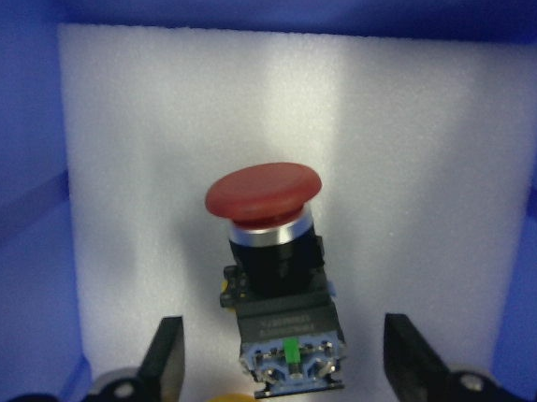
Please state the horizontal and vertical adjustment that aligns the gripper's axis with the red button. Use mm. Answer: 7 mm left, 54 mm up.
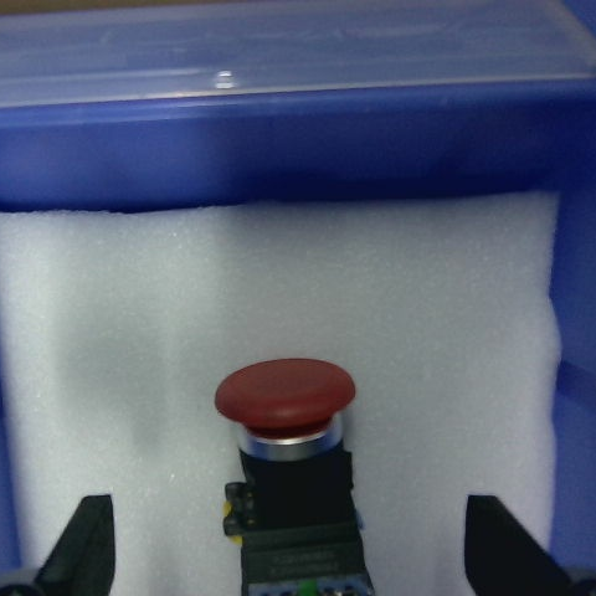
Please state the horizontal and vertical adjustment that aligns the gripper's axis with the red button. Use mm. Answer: 4 mm left, 34 mm up.
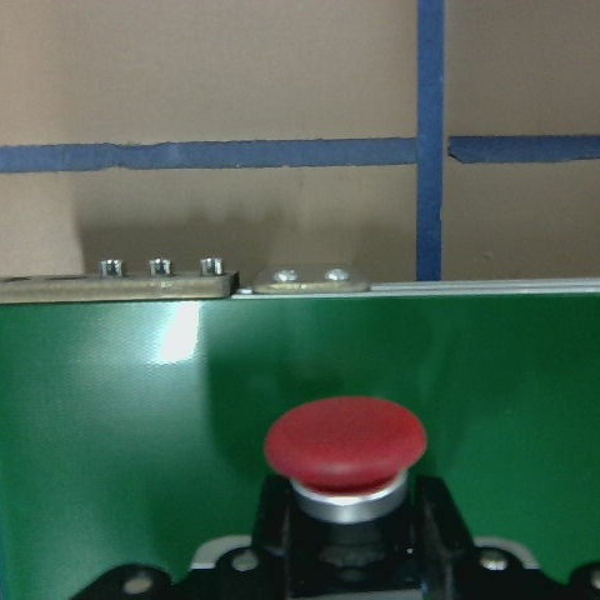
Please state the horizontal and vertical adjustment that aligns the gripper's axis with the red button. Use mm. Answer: 5 mm left, 24 mm up.
